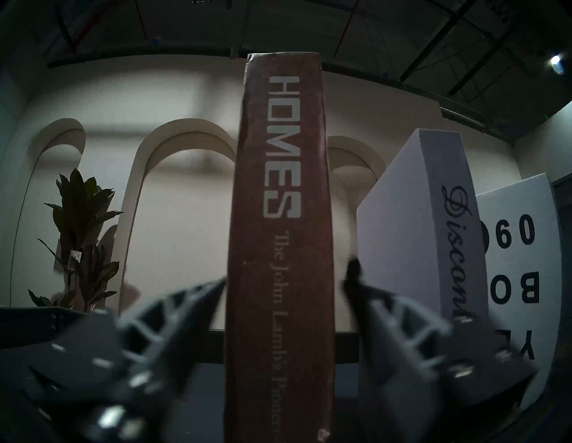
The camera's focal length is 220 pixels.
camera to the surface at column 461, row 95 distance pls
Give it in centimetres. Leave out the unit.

286

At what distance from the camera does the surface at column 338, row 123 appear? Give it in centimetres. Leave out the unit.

189

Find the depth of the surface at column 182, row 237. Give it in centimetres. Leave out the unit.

163

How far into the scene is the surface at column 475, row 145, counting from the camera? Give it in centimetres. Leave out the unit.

243

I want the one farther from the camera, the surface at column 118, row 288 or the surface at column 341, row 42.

surface at column 341, row 42

